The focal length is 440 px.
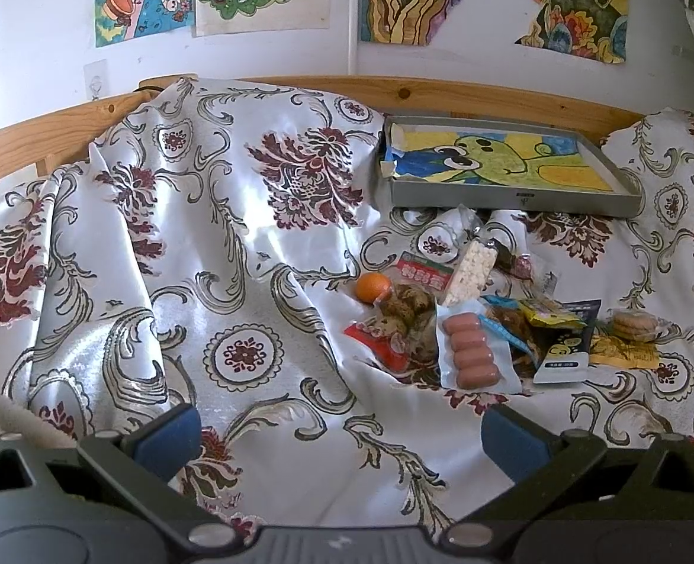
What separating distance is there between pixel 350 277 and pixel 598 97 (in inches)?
25.97

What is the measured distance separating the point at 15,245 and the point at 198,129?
10.75 inches

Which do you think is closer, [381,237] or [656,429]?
[656,429]

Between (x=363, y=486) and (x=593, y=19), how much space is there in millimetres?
876

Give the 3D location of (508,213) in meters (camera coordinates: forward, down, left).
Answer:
(0.519, -0.086, -0.202)

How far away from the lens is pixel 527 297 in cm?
46.0

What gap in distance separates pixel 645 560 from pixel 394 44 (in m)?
0.821

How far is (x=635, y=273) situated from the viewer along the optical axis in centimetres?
46.5

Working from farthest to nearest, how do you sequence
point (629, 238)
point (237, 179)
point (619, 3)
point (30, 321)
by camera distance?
point (619, 3)
point (629, 238)
point (237, 179)
point (30, 321)

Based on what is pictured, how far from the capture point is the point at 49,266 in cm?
30.4

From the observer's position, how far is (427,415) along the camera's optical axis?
0.958 feet

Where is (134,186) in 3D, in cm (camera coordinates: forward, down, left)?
(43.7, -10.8, 23.3)

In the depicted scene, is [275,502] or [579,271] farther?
[579,271]

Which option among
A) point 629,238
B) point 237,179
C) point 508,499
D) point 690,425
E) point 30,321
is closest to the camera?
point 508,499

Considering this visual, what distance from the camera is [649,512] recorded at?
5.3cm

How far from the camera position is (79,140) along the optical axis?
509 millimetres

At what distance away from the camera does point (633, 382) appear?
0.292m

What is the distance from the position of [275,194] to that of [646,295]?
1.497 feet

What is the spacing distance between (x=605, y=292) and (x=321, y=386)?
0.349m

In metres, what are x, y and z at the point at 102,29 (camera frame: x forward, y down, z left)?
(0.715, -0.546, 0.516)

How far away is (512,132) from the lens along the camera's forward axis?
2.297 feet

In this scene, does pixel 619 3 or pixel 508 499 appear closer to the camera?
pixel 508 499

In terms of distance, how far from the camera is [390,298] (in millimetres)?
420
